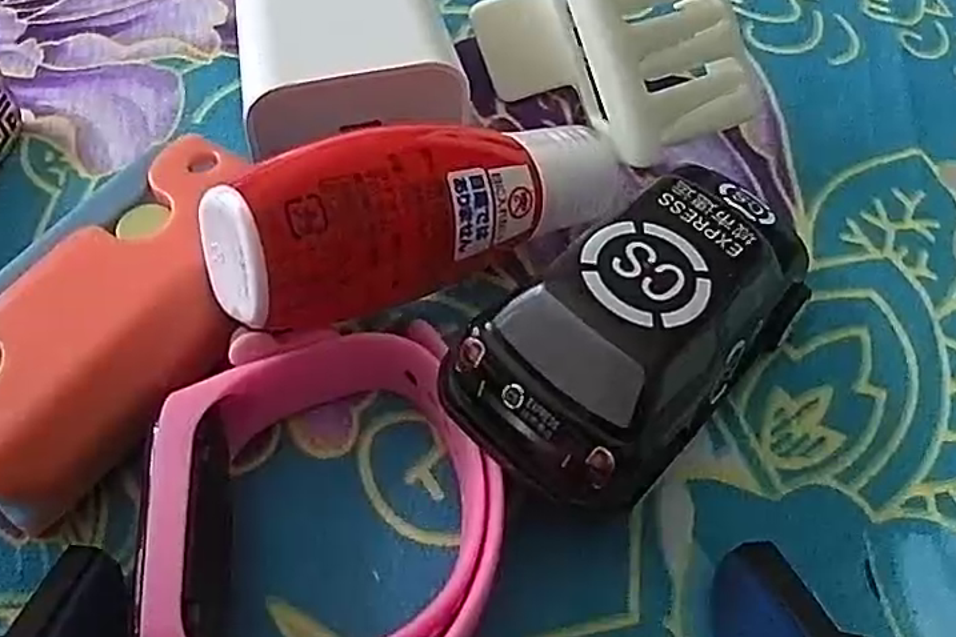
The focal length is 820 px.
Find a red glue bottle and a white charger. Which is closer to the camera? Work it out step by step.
Red glue bottle: at (354, 221), depth ≈ 11.5 cm
White charger: at (347, 41), depth ≈ 14.7 cm
Comparison: 11.5 < 14.7
Closer to the camera: red glue bottle
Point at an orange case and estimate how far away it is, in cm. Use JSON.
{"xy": [110, 324], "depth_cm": 11.7}
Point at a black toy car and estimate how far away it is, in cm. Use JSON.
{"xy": [591, 377], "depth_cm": 9.7}
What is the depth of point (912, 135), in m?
0.16
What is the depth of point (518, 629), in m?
0.11
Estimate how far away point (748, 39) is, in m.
0.18
